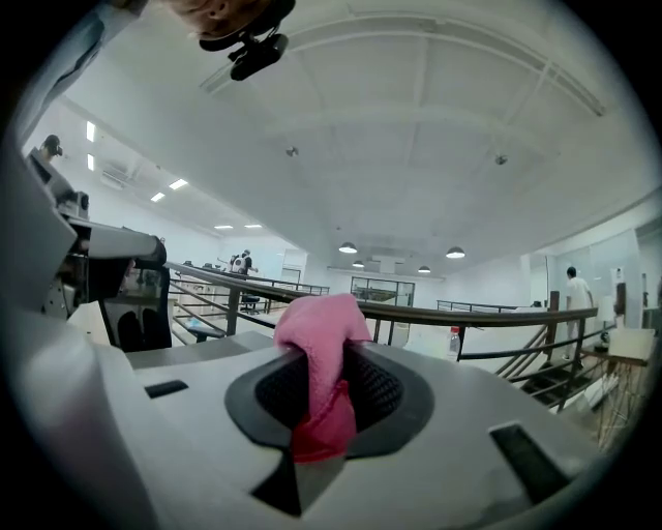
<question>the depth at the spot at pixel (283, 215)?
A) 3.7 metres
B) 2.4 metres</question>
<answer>A</answer>
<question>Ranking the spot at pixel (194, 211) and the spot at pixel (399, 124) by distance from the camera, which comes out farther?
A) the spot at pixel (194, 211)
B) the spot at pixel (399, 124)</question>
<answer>A</answer>
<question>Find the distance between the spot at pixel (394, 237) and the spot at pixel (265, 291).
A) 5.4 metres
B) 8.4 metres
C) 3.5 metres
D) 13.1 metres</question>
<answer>A</answer>
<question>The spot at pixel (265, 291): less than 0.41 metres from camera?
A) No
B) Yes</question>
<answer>A</answer>
